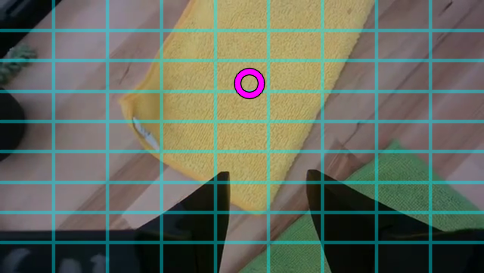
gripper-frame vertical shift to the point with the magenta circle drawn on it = Up: 1.0 inches.
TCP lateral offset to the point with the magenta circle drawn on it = Left: 0.2 inches.
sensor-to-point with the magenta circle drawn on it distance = 8.9 inches.
